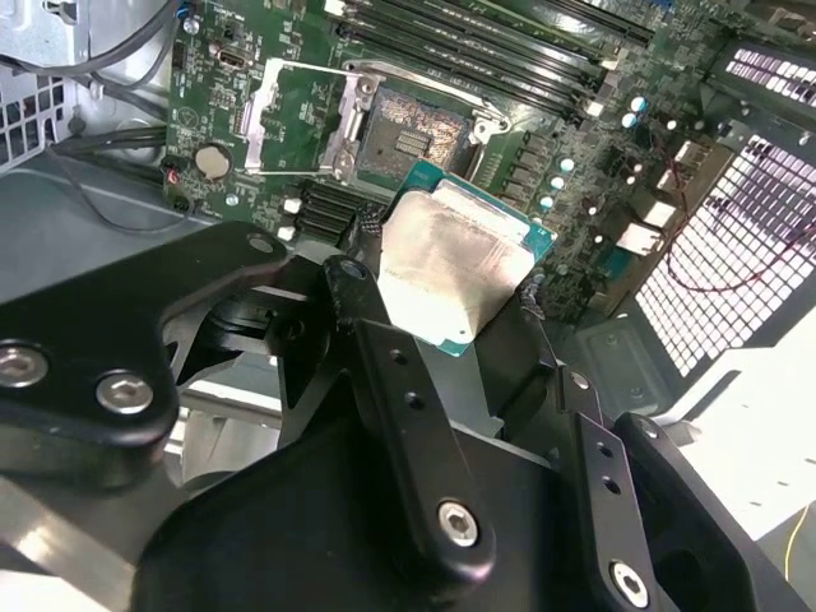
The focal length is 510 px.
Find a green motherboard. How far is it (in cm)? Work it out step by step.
Pixel: (307, 102)
Edge pixels: (166, 160), (664, 160)
Span in the image = 664 - 166 = 498 px
Actual span ≈ 30.1 cm
Distance = focal length × actual span / span in the image = 510 × 30.1 / 498 = 30.8 cm
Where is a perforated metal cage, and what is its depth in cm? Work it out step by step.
Pixel: (760, 207)
Edge pixels: (670, 355), (810, 165)
Span in the image = √((810 - 670)² + (355 - 165)²) = 236 px
Actual span ≈ 11.1 cm
Distance = focal length × actual span / span in the image = 510 × 11.1 / 236 = 24.0 cm
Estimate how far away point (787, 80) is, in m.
0.222
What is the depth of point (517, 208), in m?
0.328
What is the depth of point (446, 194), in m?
0.138
